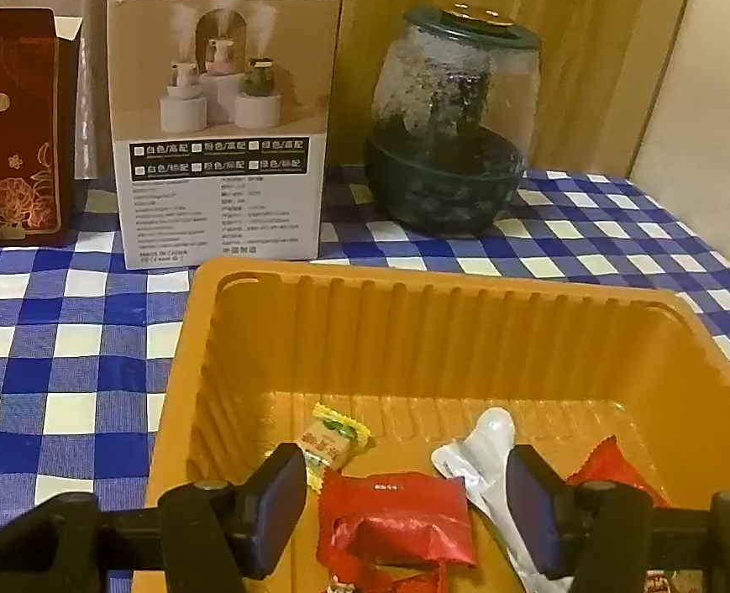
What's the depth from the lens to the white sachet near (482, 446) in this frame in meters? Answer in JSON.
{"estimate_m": 0.276}

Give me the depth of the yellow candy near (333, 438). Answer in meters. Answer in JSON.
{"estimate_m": 0.290}

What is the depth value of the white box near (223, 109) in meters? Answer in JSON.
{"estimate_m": 0.353}

